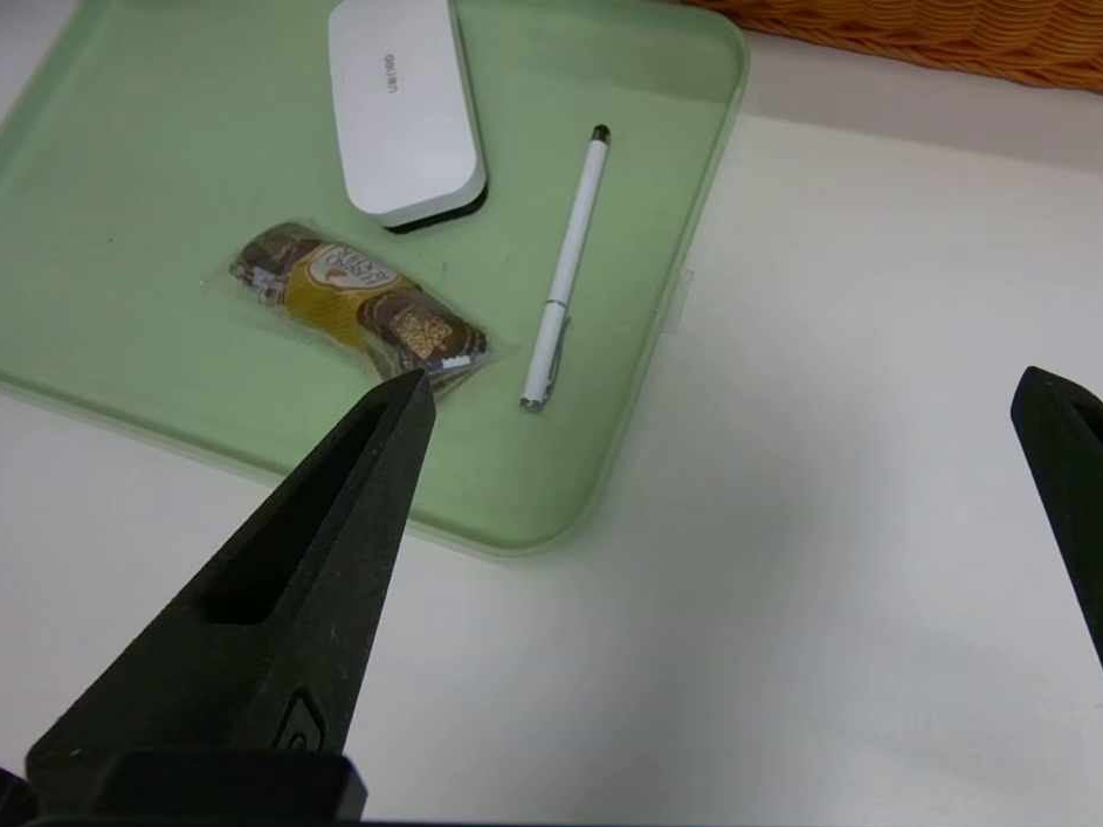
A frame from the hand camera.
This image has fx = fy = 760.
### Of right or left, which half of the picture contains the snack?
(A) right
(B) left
B

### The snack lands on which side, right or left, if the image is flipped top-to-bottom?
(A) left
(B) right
A

